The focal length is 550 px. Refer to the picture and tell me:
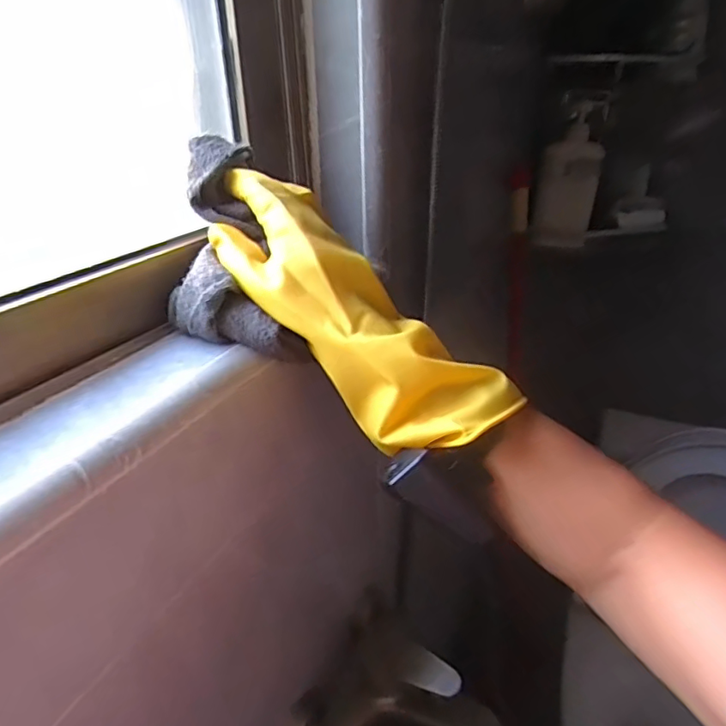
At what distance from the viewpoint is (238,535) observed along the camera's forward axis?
385 mm

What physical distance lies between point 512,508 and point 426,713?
1.013 feet

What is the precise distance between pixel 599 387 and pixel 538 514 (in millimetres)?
1184

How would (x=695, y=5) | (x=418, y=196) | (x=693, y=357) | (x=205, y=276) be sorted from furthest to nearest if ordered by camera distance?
(x=693, y=357) > (x=695, y=5) > (x=418, y=196) > (x=205, y=276)

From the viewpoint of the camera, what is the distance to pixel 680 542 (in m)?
0.30

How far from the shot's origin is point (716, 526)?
1.06 metres

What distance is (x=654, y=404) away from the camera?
4.500 ft

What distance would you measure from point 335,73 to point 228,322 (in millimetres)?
241

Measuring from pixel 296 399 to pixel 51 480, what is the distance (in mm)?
169

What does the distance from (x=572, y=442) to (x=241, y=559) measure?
24.3cm

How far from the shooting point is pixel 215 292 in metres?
0.35

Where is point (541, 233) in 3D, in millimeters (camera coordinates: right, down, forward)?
(346, -251, 1075)

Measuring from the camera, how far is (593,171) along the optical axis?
98.0 cm

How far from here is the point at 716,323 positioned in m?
1.15

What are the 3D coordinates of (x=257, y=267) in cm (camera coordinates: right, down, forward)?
(-6.7, -6.1, 35.2)

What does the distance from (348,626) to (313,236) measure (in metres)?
0.45

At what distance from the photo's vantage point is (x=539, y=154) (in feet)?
3.19

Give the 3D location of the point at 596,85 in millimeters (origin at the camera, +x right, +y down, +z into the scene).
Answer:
(403, -479, 952)

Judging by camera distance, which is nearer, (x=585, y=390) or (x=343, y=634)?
(x=343, y=634)

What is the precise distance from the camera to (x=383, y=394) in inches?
13.31

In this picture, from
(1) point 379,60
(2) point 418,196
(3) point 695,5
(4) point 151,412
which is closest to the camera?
(4) point 151,412

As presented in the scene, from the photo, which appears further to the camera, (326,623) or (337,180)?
(326,623)

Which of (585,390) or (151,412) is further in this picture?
(585,390)
